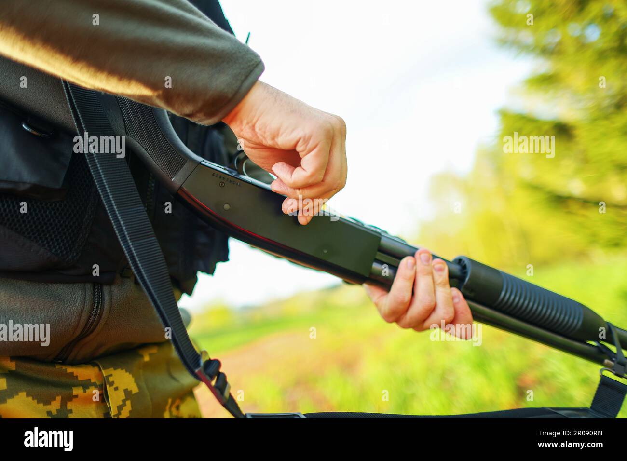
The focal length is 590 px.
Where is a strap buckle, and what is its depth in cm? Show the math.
Location: (213, 377)
Endpoints: (200, 352), (225, 401)
Apparent size = √((225 - 200)² + (401 - 352)²) = 55 px
Real size ≈ 6.1 cm
Distance = focal length × real size / apparent size = 590 × 6.1 / 55 = 65.4 cm
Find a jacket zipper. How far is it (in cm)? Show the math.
Location: (87, 325)
Endpoints: (62, 361), (102, 285)
Apparent size = √((102 - 62)² + (361 - 285)²) = 86 px
Real size ≈ 9.9 cm
Distance = focal length × real size / apparent size = 590 × 9.9 / 86 = 67.9 cm
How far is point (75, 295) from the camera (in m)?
0.66
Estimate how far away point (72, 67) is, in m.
0.53
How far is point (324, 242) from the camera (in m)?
0.86
